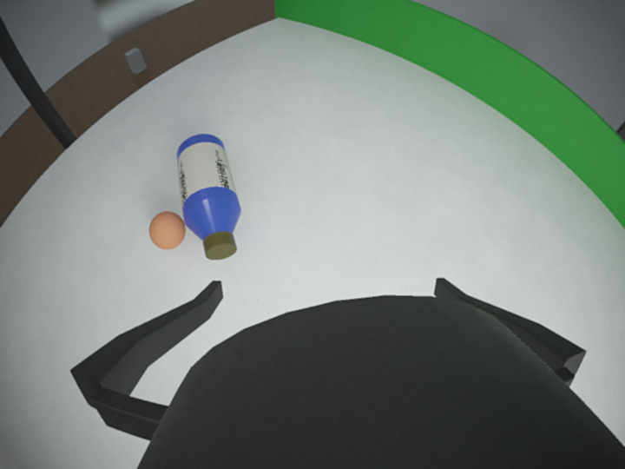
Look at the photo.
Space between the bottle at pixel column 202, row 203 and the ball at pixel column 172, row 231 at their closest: 6 millimetres
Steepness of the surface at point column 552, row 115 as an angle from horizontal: 90 degrees
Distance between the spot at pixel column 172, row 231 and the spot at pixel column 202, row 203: 48 millimetres
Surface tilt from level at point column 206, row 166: 17 degrees
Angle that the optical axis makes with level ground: 64 degrees
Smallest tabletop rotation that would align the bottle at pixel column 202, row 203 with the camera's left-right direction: 69 degrees
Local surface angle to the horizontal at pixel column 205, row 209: 32 degrees
